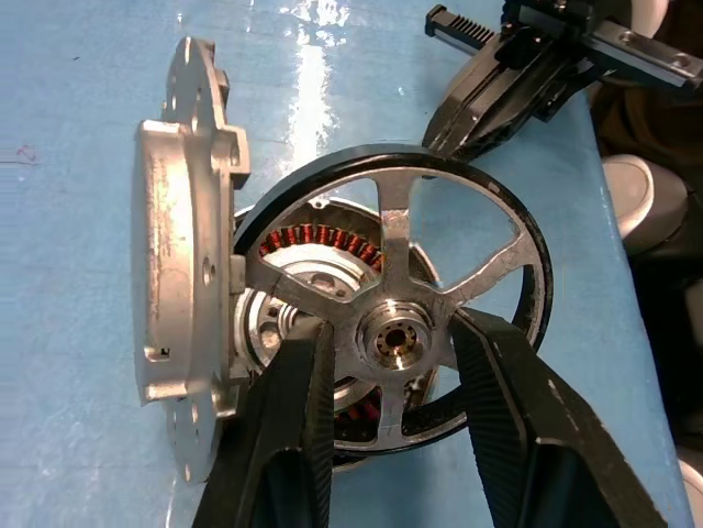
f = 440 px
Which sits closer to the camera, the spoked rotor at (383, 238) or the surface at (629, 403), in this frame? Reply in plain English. Pretty sure it's the spoked rotor at (383, 238).
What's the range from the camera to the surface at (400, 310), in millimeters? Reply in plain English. 96mm from the camera.
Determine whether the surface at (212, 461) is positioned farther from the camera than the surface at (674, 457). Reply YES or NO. NO
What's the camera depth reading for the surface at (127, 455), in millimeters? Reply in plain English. Depth: 163mm.
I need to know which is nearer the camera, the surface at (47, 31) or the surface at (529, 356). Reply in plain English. I'd say the surface at (529, 356).
